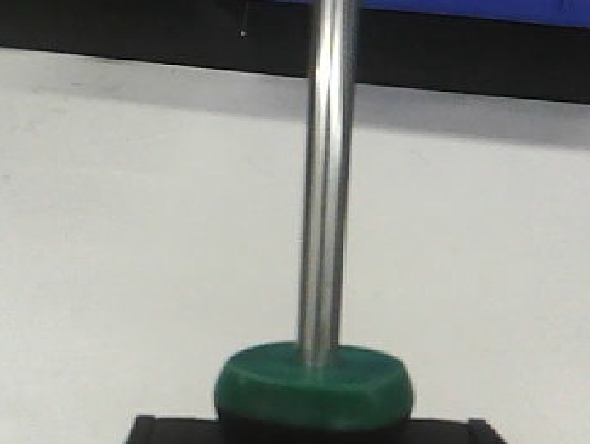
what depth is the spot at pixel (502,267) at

The camera is 600 mm from the spot at pixel (502,267).

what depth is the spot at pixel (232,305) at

The camera is 579 mm from the spot at pixel (232,305).

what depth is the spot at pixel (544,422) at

The camera is 506 mm from the spot at pixel (544,422).

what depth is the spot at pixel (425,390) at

The camera is 523 mm from the spot at pixel (425,390).

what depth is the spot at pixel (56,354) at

The camera is 552 mm from the spot at pixel (56,354).

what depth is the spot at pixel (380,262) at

The camera is 605 mm from the spot at pixel (380,262).

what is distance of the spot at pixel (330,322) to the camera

Roughly 114 mm from the viewpoint.

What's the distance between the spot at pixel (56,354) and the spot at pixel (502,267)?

About 312 mm apart.

